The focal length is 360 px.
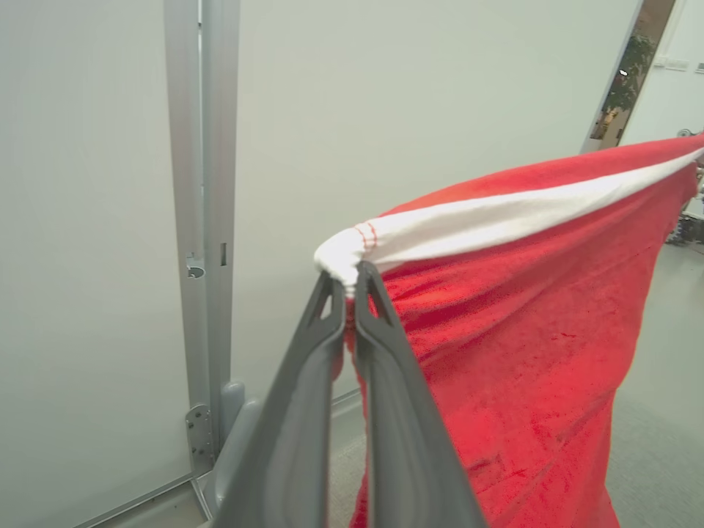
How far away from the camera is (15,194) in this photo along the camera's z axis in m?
0.26

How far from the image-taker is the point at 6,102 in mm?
237

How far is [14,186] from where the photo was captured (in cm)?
26.2

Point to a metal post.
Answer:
(195,220)

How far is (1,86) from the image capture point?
0.23 meters

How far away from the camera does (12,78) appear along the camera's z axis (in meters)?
0.23

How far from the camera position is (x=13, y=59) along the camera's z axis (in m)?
0.23

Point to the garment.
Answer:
(529, 316)
